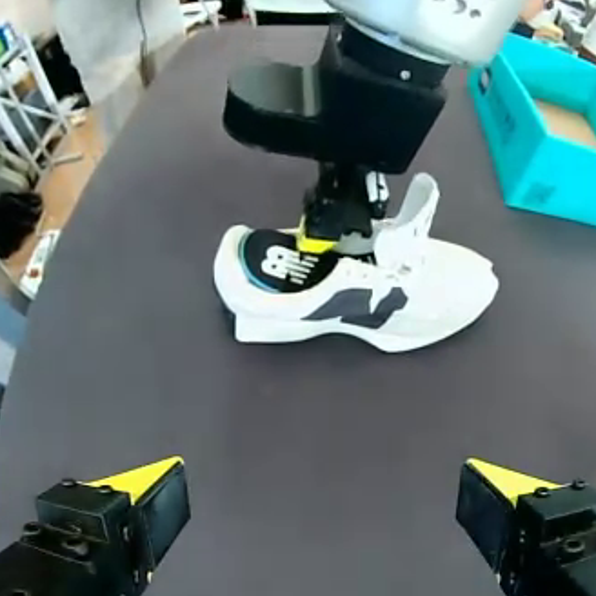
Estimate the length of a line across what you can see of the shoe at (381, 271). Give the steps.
Physical size ≈ 24.4 cm
Edge pixels: (232, 313), (463, 249)
Size in the image = √((463 − 232)² + (313 − 249)²) = 240 px
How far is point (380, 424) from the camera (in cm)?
36.5
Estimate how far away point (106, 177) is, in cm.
50.1
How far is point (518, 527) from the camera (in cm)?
7.4
